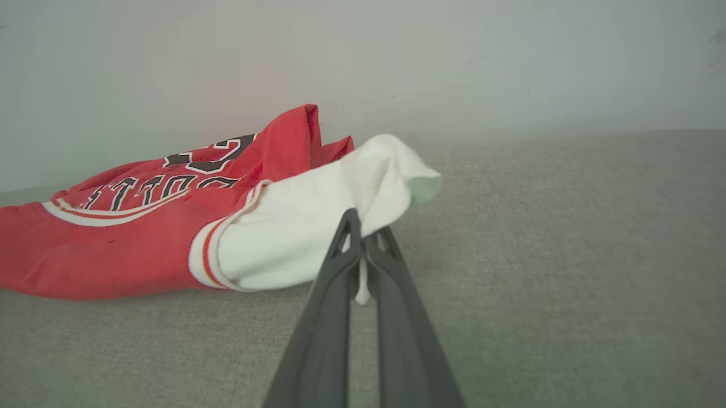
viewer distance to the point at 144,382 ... 14.8 cm.
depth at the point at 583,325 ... 14.0 cm.
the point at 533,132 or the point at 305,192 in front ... The point at 305,192.
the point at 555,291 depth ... 15.4 cm.
